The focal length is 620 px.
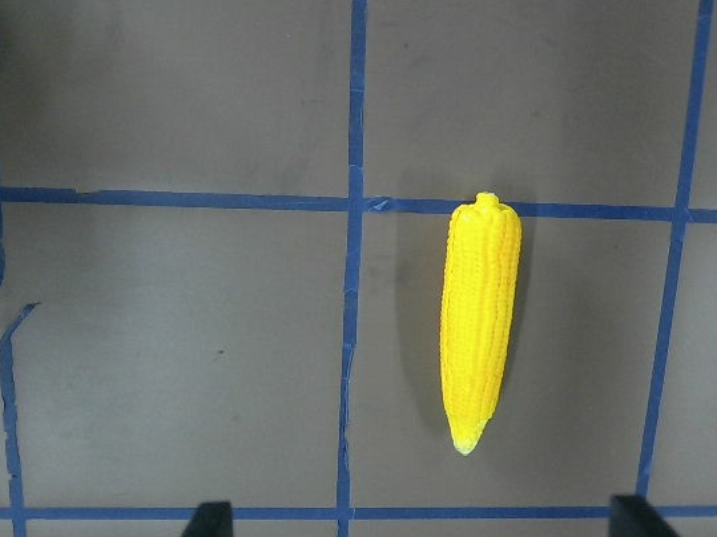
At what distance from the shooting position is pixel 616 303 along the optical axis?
45.5 cm

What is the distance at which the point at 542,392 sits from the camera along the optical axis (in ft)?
1.524

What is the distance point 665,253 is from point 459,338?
17.3 centimetres

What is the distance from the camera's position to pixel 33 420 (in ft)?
1.480

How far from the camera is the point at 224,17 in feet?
1.346

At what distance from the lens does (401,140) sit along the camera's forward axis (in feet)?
1.405

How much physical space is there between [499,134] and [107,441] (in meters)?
0.361

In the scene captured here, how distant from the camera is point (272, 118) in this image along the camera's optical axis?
1.385 feet

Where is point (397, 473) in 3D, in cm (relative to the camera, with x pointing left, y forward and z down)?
(-3.0, 47.1, 15.9)

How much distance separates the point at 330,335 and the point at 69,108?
0.233 metres

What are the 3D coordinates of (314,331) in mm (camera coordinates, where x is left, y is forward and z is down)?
(32, 449, 46)

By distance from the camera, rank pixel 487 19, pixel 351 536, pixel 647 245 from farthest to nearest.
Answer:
1. pixel 351 536
2. pixel 647 245
3. pixel 487 19

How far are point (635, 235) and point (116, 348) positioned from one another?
0.384 metres

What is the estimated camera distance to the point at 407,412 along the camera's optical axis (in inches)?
18.21

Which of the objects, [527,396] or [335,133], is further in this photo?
[527,396]

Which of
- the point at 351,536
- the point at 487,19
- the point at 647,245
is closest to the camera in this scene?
the point at 487,19

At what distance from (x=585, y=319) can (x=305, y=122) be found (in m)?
0.249

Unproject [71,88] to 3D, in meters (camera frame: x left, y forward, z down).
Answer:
(0.189, 0.413, -0.118)

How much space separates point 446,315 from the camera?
1.376 feet

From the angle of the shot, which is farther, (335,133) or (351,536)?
(351,536)

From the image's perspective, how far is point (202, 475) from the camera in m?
0.464

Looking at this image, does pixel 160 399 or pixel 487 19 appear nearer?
pixel 487 19

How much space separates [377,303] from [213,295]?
0.117 meters
